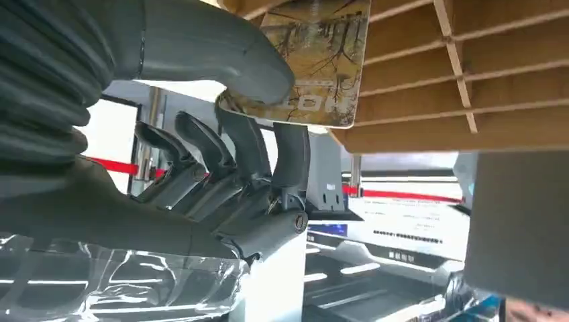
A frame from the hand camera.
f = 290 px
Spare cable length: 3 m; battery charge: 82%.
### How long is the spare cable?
3 m.

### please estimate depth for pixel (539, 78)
13.7 cm

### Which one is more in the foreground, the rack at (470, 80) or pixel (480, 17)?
pixel (480, 17)

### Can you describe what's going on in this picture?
A black robotic hand holds a brown and gold patterned card near a wooden, slotted structure. Clear plastic wraps around part of the hand or wrist. Behind it are bright, pale surfaces, red stripes and what looks like an indoor workspace.

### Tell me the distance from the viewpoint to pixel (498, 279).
22.1 cm

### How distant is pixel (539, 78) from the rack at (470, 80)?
3.0 cm

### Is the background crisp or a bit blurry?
A bit blurry.

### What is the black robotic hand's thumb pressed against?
A patterned card.

